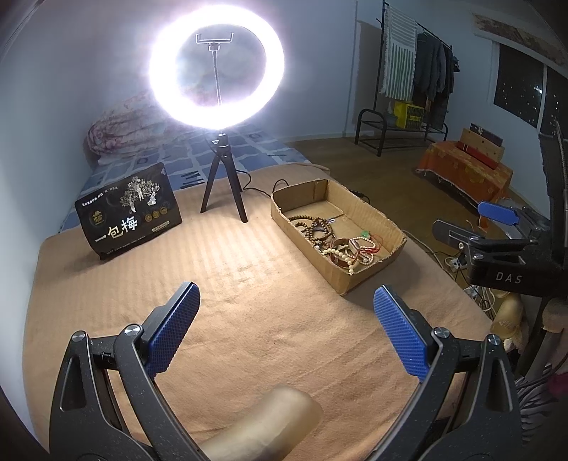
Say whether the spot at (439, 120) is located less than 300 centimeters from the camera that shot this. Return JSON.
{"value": true}
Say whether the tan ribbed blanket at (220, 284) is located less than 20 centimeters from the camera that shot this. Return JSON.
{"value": false}
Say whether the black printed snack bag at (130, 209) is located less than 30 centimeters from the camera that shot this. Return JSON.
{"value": false}
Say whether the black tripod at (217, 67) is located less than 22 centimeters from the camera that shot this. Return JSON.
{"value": false}
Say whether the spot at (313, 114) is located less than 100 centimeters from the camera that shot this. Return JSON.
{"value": false}
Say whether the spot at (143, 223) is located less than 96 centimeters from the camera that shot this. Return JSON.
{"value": true}
